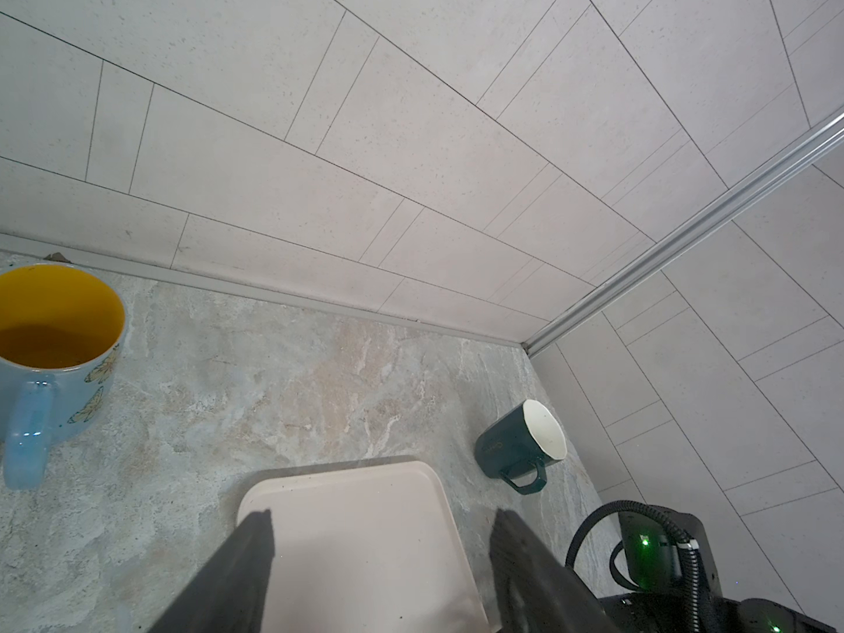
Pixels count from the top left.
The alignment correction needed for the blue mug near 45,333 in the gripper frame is 267 mm to the left and 71 mm down.
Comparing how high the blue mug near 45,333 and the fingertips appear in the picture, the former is higher.
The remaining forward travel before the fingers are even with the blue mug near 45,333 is 214 mm.
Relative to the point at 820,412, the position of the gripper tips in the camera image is lower.
